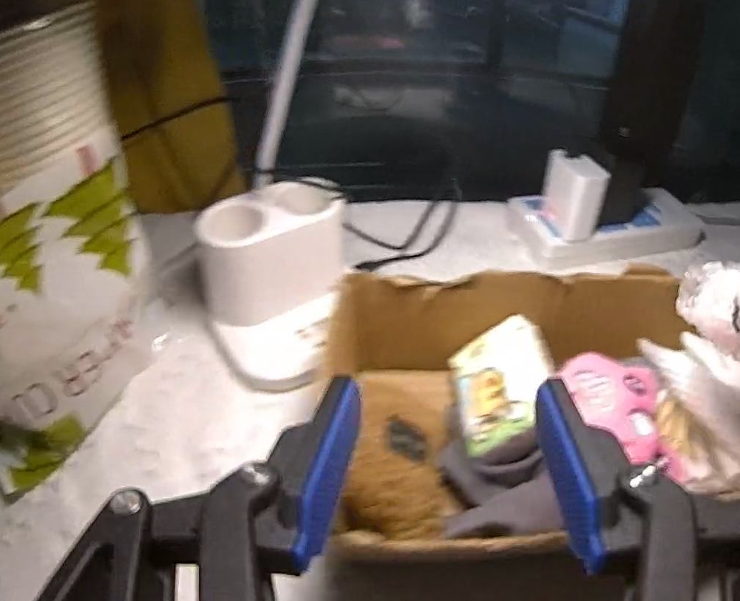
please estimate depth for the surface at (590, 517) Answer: roughly 6.7 cm
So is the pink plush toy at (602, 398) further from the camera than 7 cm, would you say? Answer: yes
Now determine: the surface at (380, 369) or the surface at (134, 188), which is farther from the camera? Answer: the surface at (134, 188)
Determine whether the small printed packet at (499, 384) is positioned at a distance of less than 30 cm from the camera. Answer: yes
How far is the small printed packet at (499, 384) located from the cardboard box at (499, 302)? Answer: roughly 4.3 cm
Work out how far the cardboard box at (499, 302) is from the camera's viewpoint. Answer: roughly 22.2 cm
